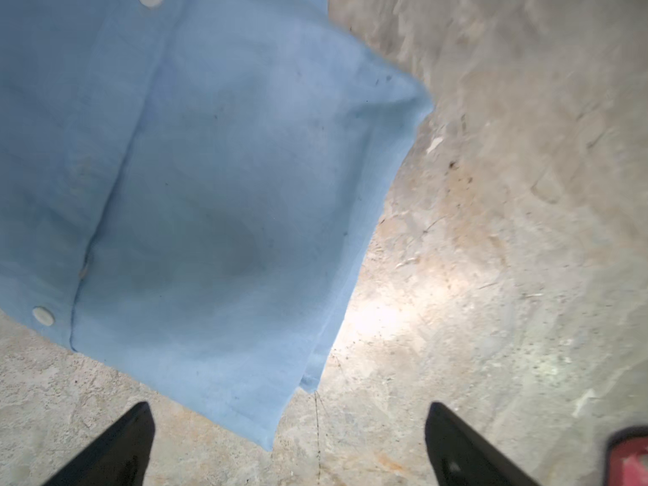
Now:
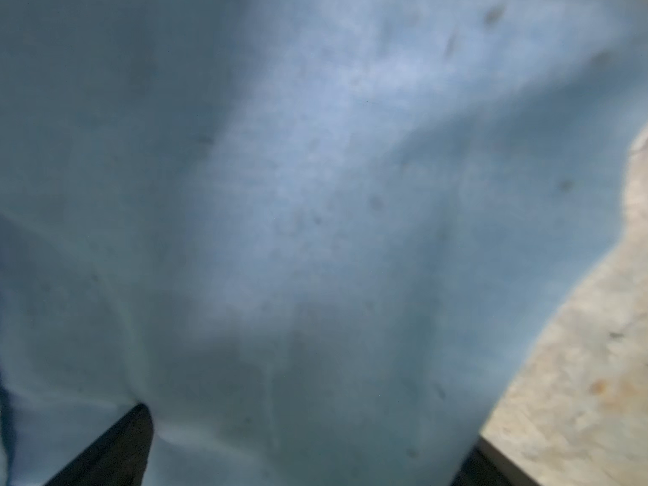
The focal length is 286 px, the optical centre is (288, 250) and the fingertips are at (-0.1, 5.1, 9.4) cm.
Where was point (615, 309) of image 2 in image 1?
[425, 218]
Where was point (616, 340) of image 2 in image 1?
[425, 234]
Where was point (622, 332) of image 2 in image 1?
[427, 230]
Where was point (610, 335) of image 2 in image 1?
[423, 232]
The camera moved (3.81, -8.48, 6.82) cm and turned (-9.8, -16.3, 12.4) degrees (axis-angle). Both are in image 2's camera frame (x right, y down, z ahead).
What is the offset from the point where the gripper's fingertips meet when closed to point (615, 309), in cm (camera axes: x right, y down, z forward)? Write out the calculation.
Same point in image 1: (425, 218)
Lens distortion: small
With the camera's turn undone = (425, 218) rotated by (9.8, 16.3, -12.4) degrees = (535, 107)
Parallax in y = 107 - 309 = -202 px
Pixels from centre = 107 - 250 = -143 px
Depth = (focal length * move down - pixels from centre * move ahead) / parallax = (286 * (-8.48) - (-143) * 6.82) / (-202) = (-2425.28 - (-975.26)) / (-202) = -1450.02 / (-202) = 7.2 cm
Right of the camera = (x - centre x) * depth / focal length = (615 - 288) * 7.2 / 286 = 8.2 cm
Down from the camera = (y - centre y) * depth / focal length = (309 - 250) * 7.2 / 286 = 1.5 cm
From the fingertips = (right, down, depth) - fingertips = (8.2, 1.5, 7.2) - (-0.1, 5.1, 9.4) = (8.3, -3.6, -2.2) cm
If I closed now, would that point be between the fingertips? no
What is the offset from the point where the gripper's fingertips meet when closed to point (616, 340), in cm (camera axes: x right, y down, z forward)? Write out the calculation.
Same point in image 1: (425, 234)
Lens distortion: small
With the camera's turn undone = (425, 234) rotated by (9.8, 16.3, -12.4) degrees = (537, 128)
Parallax in y = 128 - 340 = -212 px
Pixels from centre = 128 - 250 = -122 px
Depth = (focal length * move down - pixels from centre * move ahead) / parallax = (286 * (-8.48) - (-122) * 6.82) / (-212) = (-2425.28 - (-832.04)) / (-212) = -1593.24 / (-212) = 7.5 cm
Right of the camera ≈ 8.6 cm
Down from the camera ≈ 2.2 cm
From the fingertips = (right, down, depth) - fingertips = (8.6, 2.2, 7.5) - (-0.1, 5.1, 9.4) = (8.7, -2.9, -1.9) cm
If I closed now, would that point be between the fingertips? no
